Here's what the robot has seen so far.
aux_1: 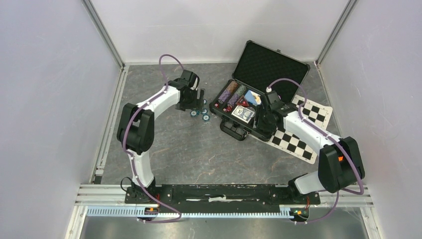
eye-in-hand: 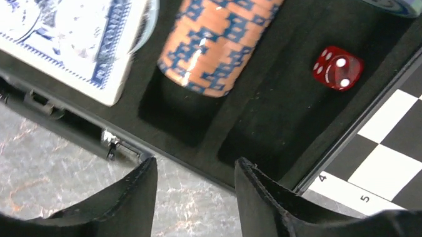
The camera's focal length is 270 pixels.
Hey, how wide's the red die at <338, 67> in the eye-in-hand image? It's about 2.2 cm across.
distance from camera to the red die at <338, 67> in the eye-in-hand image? It's 13.3 cm away.
